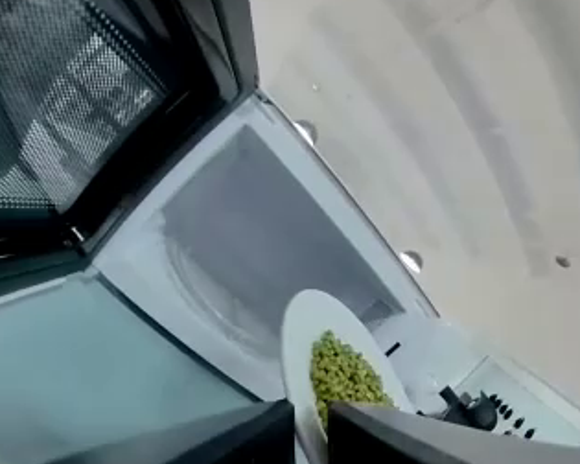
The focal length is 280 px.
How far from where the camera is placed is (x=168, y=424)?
0.196m

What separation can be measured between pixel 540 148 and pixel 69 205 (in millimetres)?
3844

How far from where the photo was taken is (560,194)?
2504mm

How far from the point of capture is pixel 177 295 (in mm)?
294

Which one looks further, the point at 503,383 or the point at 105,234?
the point at 503,383

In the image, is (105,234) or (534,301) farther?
(534,301)

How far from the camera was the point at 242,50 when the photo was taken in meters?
0.167

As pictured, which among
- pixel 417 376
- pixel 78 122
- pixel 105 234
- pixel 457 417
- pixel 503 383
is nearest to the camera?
pixel 78 122

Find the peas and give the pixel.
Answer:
(348, 371)

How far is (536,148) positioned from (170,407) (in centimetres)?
386.0

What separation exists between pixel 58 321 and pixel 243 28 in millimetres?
252

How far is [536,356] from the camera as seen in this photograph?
9.822ft

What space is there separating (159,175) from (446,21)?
11.626 ft

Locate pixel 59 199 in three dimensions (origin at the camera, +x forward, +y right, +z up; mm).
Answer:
(180, -172, 28)

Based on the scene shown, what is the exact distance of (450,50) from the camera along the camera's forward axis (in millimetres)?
2632

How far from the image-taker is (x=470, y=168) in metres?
3.611

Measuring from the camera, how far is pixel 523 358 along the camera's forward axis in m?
3.140

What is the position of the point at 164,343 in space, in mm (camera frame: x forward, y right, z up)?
(285, -143, -122)

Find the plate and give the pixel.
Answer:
(313, 332)
